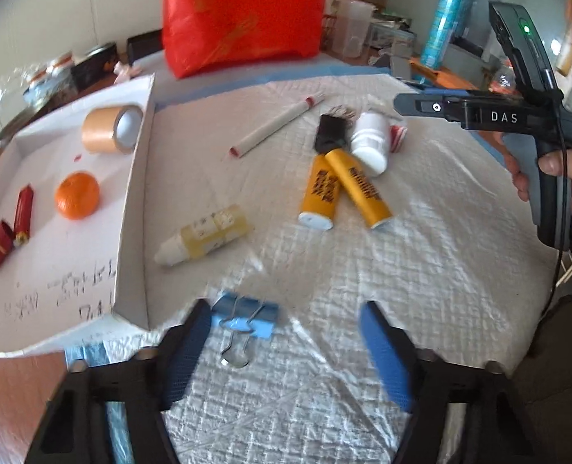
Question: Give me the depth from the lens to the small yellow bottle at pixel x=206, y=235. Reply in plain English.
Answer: By my estimate, the small yellow bottle at pixel x=206, y=235 is 0.143 m from the camera.

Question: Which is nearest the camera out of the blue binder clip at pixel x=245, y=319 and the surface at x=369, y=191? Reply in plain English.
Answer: Looking at the blue binder clip at pixel x=245, y=319 and the surface at x=369, y=191, the camera sits closer to the blue binder clip at pixel x=245, y=319.

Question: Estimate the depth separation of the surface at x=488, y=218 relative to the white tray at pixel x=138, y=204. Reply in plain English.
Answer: From the camera, the surface at x=488, y=218 is more distant than the white tray at pixel x=138, y=204 by 0.050 m.

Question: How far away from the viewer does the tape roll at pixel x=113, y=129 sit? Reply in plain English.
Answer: From where the picture was taken, the tape roll at pixel x=113, y=129 is about 0.166 m away.

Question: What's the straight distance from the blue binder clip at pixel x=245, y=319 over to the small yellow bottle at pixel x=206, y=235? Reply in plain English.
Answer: The direct distance between the blue binder clip at pixel x=245, y=319 and the small yellow bottle at pixel x=206, y=235 works out to 0.055 m.

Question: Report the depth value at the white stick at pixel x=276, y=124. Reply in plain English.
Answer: The white stick at pixel x=276, y=124 has a depth from the camera of 0.235 m.

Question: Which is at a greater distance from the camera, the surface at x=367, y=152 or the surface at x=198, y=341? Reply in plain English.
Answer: In terms of distance to the camera, between the surface at x=367, y=152 and the surface at x=198, y=341 the larger belongs to the surface at x=367, y=152.

